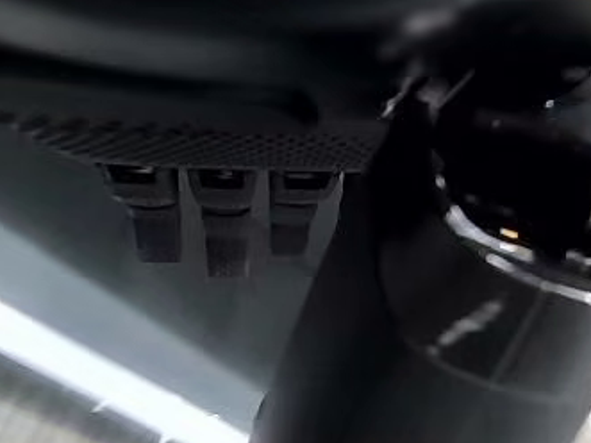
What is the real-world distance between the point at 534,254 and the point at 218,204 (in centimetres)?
9.5

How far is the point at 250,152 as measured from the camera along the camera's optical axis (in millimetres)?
75

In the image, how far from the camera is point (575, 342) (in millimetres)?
56

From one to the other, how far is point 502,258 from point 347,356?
0.068ft

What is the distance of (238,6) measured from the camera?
0.051 metres

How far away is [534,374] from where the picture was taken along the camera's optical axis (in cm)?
5.7

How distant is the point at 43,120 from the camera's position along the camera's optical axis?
0.210ft

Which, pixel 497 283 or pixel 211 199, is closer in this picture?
pixel 497 283

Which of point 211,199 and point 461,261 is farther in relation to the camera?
point 211,199

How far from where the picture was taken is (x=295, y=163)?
0.078 metres

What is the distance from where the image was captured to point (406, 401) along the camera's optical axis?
0.059 metres

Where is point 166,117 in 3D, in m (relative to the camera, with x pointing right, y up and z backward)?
(-0.015, 0.012, -0.064)

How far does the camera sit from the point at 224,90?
0.058 metres

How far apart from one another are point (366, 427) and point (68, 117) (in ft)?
0.164

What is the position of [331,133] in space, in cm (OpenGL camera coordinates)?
(0.4, 1.1, -6.8)

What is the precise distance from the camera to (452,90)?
0.059 m

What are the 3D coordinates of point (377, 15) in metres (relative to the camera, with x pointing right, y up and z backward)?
(0.007, 0.019, -0.051)

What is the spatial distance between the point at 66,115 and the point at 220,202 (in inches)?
2.99

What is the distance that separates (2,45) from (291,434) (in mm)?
54

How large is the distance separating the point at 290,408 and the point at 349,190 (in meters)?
0.030

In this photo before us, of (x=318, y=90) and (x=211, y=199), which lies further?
(x=211, y=199)
